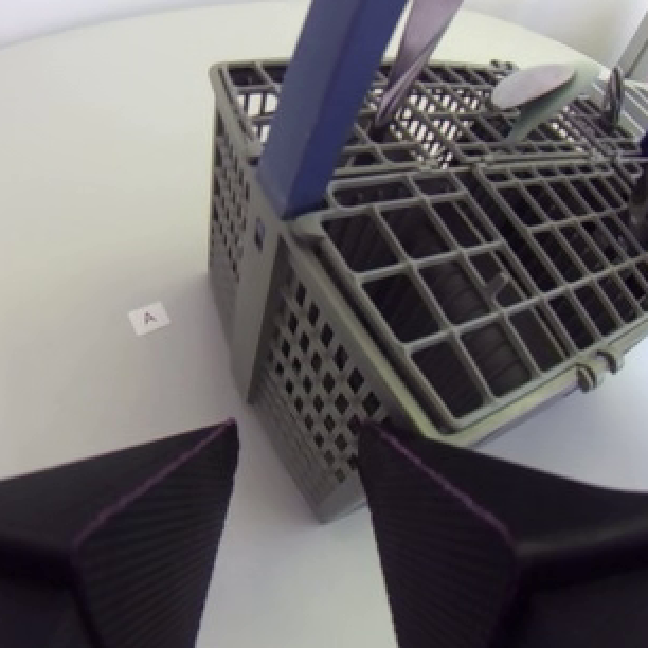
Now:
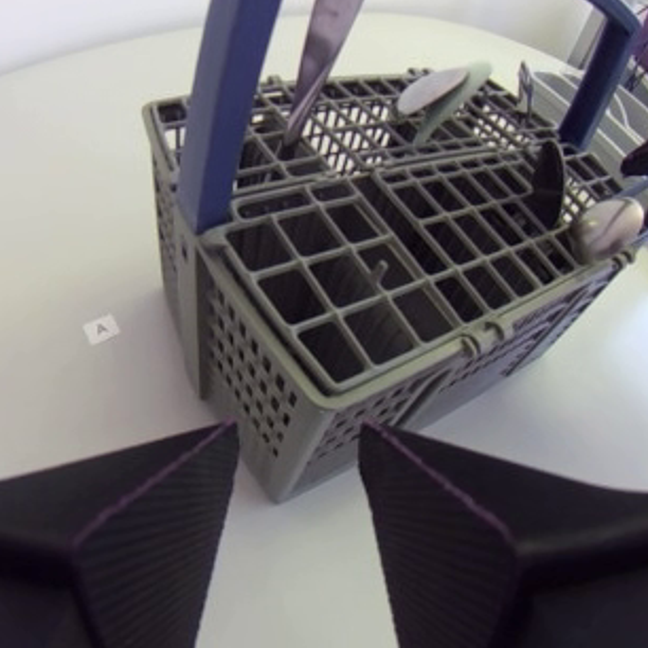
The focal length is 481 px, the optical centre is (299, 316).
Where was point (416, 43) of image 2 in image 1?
[466, 37]
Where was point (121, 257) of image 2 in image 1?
[161, 238]
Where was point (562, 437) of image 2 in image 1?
[611, 463]
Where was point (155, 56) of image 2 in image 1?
[202, 27]
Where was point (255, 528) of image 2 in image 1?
[292, 546]
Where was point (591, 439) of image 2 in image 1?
[638, 467]
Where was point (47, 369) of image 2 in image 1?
[73, 358]
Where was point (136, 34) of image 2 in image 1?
[181, 6]
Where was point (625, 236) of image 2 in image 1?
out of view
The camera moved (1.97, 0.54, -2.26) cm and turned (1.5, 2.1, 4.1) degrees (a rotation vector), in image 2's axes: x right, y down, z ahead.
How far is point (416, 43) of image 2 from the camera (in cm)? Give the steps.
In image 1: (466, 37)
Lens distortion: too large to triangulate
Estimated depth ≈ 59.1 cm
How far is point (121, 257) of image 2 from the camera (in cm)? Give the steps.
In image 1: (161, 238)
Lens distortion: too large to triangulate
Estimated depth ≈ 28.1 cm
